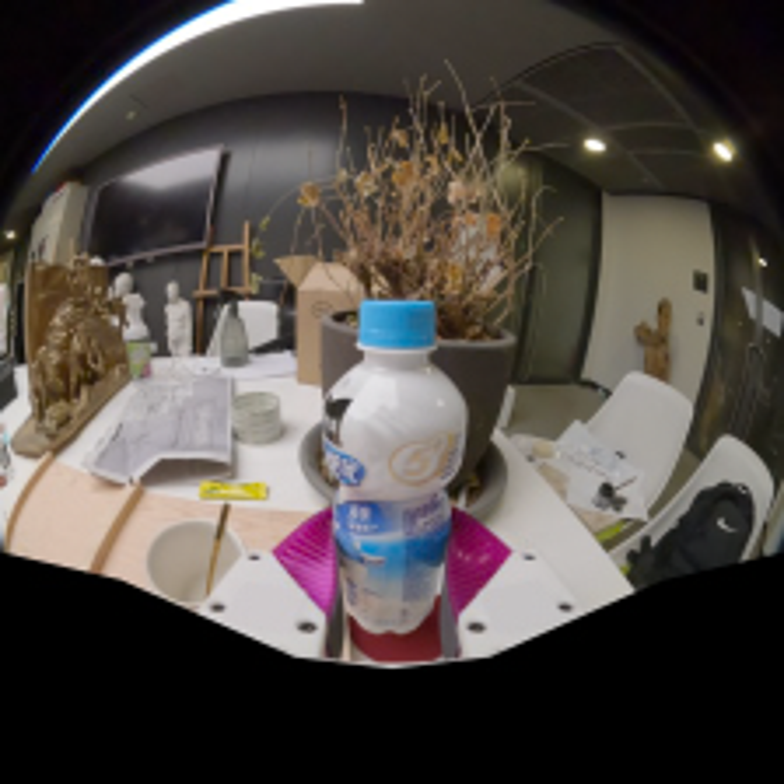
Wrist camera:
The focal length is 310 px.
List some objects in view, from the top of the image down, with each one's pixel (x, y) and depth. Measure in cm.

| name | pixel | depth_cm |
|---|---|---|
| cardboard box | [323, 288] | 60.1 |
| white figurine | [176, 309] | 174.4 |
| white chair | [260, 320] | 156.9 |
| gray glass bottle | [232, 334] | 71.5 |
| white cup | [257, 418] | 42.0 |
| yellow packet | [208, 491] | 31.0 |
| white cup | [180, 554] | 17.0 |

